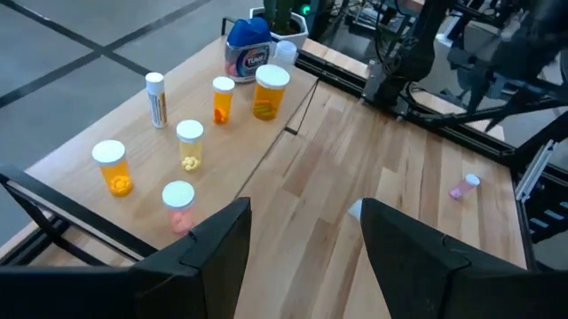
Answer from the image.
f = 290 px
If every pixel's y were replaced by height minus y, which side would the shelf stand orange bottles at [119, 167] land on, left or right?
left

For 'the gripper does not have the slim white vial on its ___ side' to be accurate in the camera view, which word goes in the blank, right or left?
right

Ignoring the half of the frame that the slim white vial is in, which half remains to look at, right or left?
right

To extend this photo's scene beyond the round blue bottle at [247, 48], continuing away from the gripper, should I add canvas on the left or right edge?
left

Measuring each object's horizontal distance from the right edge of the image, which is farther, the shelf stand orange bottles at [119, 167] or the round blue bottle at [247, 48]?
the shelf stand orange bottles

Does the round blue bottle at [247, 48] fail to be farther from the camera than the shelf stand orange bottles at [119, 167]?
no

